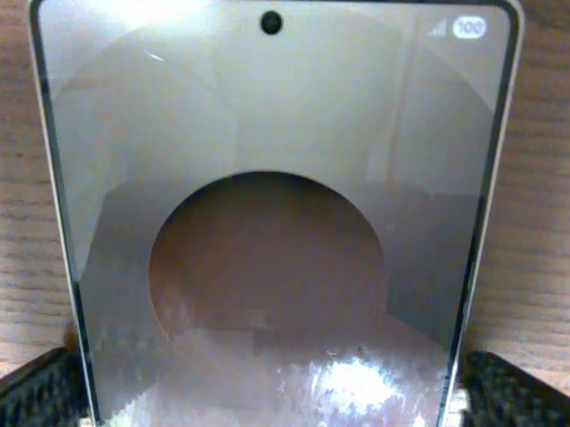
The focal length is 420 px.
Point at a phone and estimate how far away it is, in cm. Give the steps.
Position in the image: (274, 124)
Edges: (61, 225), (485, 225)
Span in pixels = 485 - 61 = 424 px
Actual span ≈ 7.6 cm
Distance = focal length * actual span / span in pixels = 420 * 7.6 / 424 = 7.5 cm
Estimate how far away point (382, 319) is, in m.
0.081
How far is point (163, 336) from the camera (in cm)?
8.3
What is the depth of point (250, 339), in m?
0.083
